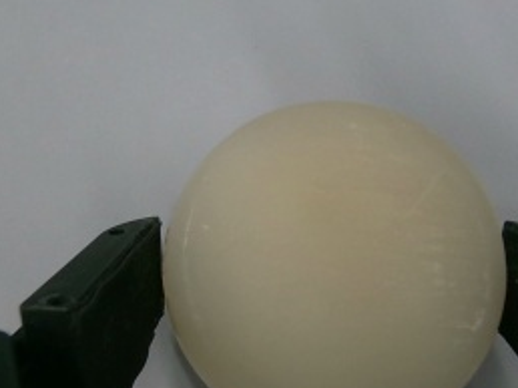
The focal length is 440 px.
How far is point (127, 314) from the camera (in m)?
0.074
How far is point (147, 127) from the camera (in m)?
0.121
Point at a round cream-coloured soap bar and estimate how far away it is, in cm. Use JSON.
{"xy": [334, 250], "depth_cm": 7.2}
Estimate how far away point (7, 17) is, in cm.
12.9
